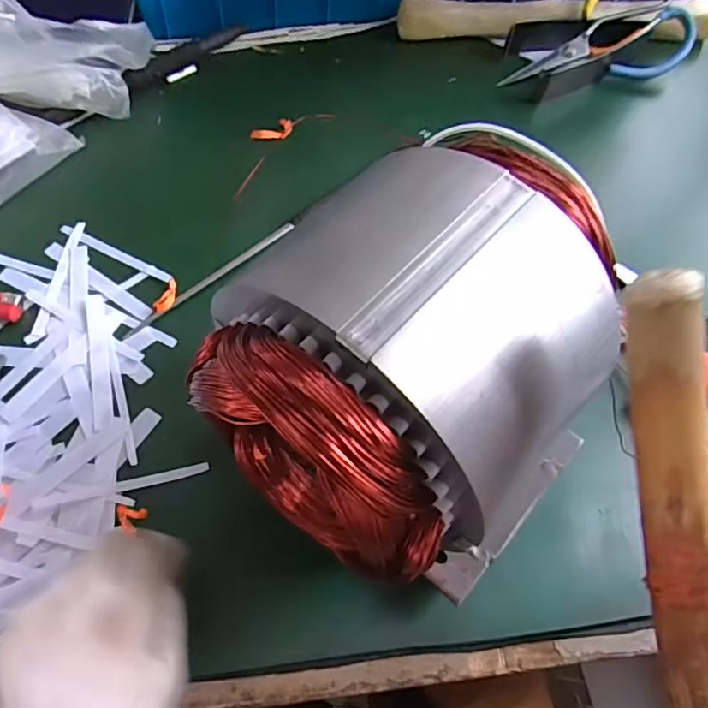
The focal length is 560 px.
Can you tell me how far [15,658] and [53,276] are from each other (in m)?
0.301

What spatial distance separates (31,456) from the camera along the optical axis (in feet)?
1.163

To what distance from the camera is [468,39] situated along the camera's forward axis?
62.9cm

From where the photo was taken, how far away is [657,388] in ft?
0.603

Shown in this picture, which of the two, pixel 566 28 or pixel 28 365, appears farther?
pixel 566 28

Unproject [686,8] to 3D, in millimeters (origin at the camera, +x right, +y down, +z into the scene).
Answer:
(331, -345, 608)

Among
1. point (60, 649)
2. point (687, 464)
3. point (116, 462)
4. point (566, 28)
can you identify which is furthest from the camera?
point (566, 28)

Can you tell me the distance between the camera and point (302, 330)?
0.204 meters

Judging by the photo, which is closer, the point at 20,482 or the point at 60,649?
the point at 60,649

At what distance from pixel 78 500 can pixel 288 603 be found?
0.151 meters

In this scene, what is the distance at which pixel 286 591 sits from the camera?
32.1cm

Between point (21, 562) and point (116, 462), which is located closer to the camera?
point (21, 562)

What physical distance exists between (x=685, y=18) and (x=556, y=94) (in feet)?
0.477

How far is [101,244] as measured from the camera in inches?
17.87

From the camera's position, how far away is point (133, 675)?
0.223 meters

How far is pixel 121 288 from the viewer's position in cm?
43.0

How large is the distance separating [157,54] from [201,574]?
1.628 feet

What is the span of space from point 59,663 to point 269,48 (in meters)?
0.594

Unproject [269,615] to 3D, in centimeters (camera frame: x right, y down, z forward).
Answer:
(-5.0, 15.4, 31.6)

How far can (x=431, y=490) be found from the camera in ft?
0.669

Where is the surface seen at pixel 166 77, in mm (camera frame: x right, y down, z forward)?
(-187, -273, 562)

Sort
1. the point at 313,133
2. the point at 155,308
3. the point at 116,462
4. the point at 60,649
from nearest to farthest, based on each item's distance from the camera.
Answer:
the point at 60,649
the point at 116,462
the point at 155,308
the point at 313,133

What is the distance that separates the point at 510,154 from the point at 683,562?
0.172 metres
